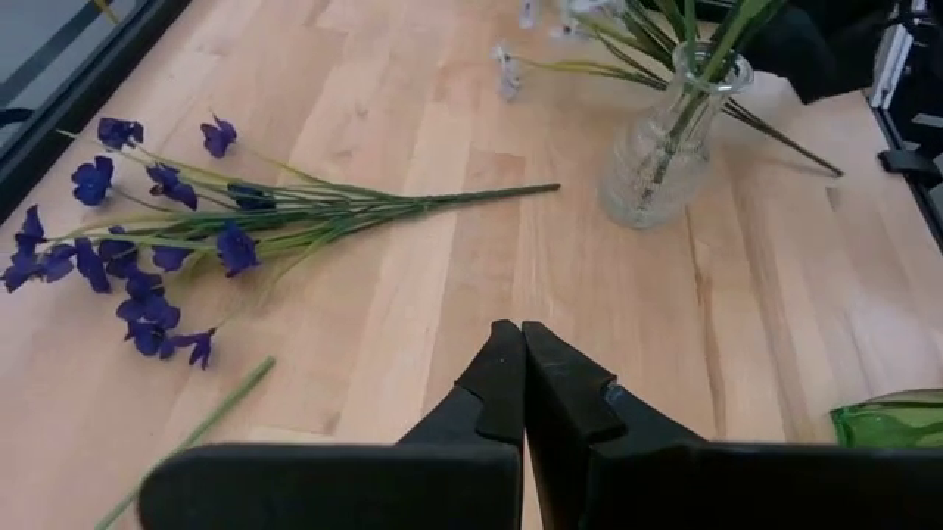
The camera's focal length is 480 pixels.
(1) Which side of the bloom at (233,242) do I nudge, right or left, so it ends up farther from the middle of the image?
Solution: Right
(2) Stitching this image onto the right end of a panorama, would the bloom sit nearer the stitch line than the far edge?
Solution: Yes
